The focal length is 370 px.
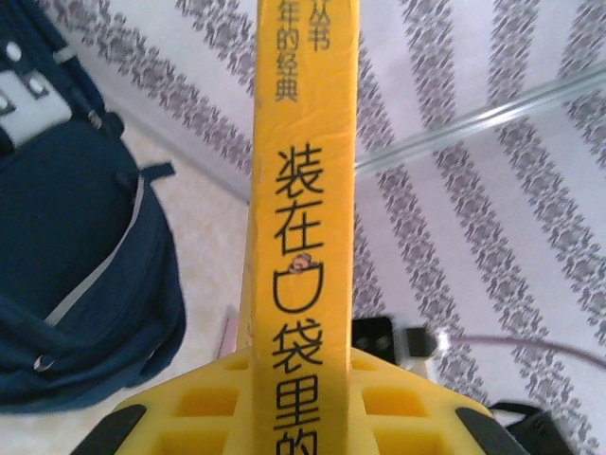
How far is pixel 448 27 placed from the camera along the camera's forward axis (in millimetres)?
586

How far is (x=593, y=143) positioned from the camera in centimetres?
72.0

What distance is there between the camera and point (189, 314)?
22.39 inches

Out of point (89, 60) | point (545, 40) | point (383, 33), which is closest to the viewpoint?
point (89, 60)

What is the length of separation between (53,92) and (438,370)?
755 millimetres

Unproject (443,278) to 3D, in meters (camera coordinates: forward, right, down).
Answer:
(0.763, 0.302, 0.098)

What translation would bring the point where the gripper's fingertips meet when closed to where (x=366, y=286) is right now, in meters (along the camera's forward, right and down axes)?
(0.727, 0.154, 0.089)

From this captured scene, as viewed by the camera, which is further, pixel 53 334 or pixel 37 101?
pixel 37 101

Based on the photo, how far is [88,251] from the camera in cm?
35.1

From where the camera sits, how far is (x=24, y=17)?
15.53 inches

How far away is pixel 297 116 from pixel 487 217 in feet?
2.653

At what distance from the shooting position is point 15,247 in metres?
0.285

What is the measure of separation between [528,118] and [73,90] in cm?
83.2

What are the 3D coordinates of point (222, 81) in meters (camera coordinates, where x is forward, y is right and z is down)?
(0.598, -0.120, -0.239)

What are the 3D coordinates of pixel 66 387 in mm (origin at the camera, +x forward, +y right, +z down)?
(311, -194, 132)

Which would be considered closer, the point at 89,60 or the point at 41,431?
the point at 41,431

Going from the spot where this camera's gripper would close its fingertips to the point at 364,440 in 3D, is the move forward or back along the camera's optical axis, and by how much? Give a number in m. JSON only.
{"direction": "back", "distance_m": 0.038}

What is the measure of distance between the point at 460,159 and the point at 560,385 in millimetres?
469

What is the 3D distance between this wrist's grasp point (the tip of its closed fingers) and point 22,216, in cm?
30.9

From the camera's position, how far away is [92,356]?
32.9 cm

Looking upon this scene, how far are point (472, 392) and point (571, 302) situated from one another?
0.242 metres

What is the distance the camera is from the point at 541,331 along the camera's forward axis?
0.670 meters

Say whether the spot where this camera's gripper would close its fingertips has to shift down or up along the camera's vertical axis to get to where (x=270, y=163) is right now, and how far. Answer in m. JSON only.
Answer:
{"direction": "up", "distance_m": 0.044}

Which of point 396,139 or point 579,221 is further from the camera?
point 396,139

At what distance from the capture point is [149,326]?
0.397 metres

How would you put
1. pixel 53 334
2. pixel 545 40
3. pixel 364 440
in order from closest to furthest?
pixel 364 440
pixel 53 334
pixel 545 40

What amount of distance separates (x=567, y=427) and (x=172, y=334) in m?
0.664
